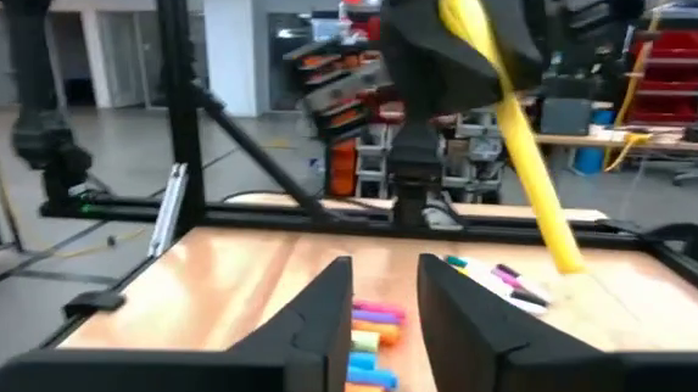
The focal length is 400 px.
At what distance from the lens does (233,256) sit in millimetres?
558

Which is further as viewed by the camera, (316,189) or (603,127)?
(316,189)

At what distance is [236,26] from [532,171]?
556.8 cm

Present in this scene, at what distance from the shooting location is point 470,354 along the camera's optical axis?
0.069m

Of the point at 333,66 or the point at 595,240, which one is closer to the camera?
the point at 333,66

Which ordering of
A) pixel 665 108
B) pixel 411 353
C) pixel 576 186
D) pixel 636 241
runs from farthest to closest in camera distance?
pixel 665 108
pixel 576 186
pixel 636 241
pixel 411 353

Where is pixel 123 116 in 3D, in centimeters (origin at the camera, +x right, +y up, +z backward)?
(-308.8, 109.1, -533.7)

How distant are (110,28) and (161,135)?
5.268 feet

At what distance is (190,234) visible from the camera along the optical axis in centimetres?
62.1

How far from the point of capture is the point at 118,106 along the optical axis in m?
5.380

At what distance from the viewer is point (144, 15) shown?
5031mm

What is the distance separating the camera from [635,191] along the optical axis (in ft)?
10.994

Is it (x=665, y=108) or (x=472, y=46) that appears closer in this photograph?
(x=472, y=46)

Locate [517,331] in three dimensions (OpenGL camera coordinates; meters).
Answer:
(0.027, -0.022, -0.064)

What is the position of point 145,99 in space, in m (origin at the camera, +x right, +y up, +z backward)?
(-2.778, 1.320, -5.331)

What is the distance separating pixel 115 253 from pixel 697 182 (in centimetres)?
484.4

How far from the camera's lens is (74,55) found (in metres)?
4.948

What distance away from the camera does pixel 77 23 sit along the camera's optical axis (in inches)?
191.35

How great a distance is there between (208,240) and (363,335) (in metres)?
0.331

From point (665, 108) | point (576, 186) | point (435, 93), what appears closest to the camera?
point (435, 93)

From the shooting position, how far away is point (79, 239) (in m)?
2.426

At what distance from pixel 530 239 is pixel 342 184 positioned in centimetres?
211.5

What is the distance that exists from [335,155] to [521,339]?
266.2 centimetres
